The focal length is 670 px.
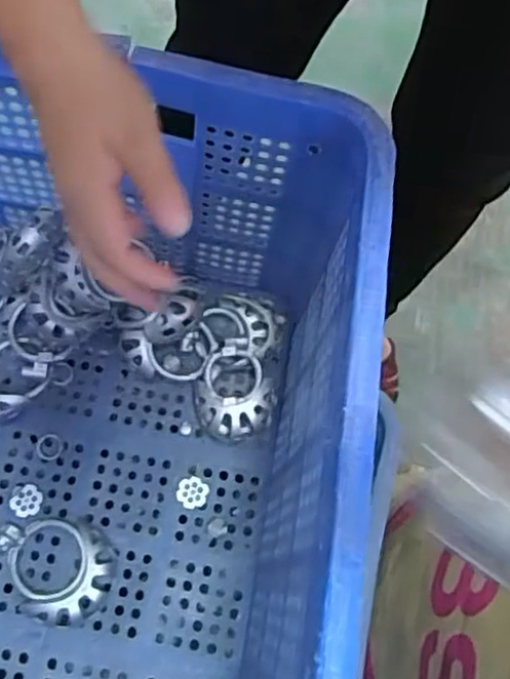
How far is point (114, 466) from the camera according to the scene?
599 mm

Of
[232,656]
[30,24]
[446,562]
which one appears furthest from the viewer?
[232,656]

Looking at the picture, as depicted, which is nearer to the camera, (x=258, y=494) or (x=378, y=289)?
(x=378, y=289)

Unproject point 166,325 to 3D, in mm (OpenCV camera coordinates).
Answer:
(-78, -13, 589)

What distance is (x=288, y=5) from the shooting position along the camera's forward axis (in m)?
0.550

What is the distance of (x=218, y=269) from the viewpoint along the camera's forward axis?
0.622 meters

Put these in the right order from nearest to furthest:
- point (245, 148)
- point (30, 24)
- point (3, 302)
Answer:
point (30, 24) < point (245, 148) < point (3, 302)

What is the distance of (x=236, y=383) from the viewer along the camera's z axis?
0.629 meters

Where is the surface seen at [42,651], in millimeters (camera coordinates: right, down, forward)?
(-168, 245, 541)

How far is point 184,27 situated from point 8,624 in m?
0.515

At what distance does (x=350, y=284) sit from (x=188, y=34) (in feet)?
1.035

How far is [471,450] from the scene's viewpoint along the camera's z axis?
926 mm

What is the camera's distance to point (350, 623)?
1.009ft

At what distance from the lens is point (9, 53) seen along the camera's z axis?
12.25 inches

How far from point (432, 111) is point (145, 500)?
412 mm

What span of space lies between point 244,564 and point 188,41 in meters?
0.449

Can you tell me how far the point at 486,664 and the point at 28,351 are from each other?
42.0 centimetres

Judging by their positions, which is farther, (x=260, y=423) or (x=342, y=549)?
(x=260, y=423)

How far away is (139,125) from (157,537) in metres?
0.380

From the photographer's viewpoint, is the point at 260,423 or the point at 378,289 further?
the point at 260,423

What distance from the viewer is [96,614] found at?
0.553 metres

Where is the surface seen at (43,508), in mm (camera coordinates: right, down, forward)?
(-182, 144, 579)

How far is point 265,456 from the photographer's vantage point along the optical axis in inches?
23.73
